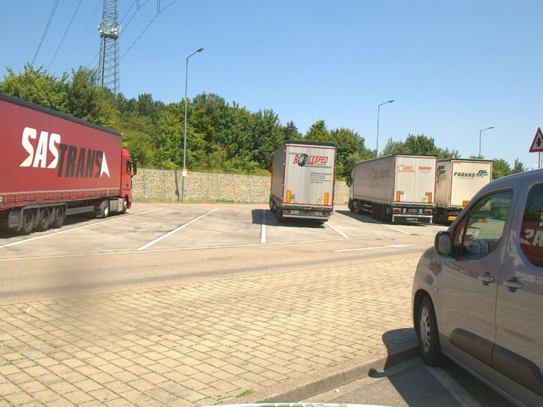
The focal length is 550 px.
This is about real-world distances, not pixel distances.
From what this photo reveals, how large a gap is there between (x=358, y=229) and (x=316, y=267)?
16.4 meters

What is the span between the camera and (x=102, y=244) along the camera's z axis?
1644 centimetres

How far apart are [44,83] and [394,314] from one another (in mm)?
42057

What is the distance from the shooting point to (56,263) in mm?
12211

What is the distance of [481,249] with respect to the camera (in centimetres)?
464

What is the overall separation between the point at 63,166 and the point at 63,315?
1507 cm

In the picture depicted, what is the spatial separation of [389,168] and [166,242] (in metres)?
19.2

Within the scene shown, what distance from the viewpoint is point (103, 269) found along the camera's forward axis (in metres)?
11.1

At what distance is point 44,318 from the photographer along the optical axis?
6.09 m

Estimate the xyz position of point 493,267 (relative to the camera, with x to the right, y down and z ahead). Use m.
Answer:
(1.62, 0.45, 3.99)

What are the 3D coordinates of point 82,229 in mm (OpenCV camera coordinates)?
(-6997, 927, 20315)

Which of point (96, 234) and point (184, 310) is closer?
point (184, 310)

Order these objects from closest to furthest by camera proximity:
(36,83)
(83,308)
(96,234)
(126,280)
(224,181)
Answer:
(83,308)
(126,280)
(96,234)
(36,83)
(224,181)

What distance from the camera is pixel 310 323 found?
20.6 feet

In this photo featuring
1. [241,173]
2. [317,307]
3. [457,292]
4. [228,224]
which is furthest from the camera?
[241,173]

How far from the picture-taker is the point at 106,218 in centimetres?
2579

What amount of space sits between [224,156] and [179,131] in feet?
21.1

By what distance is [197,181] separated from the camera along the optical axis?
50060 mm

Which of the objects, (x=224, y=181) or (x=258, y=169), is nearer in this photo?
(x=224, y=181)

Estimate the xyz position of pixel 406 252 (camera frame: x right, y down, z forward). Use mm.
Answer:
(3878, 1349, 15704)

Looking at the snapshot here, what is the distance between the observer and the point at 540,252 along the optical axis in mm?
3392

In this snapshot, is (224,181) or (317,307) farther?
(224,181)

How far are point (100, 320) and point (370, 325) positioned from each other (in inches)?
120
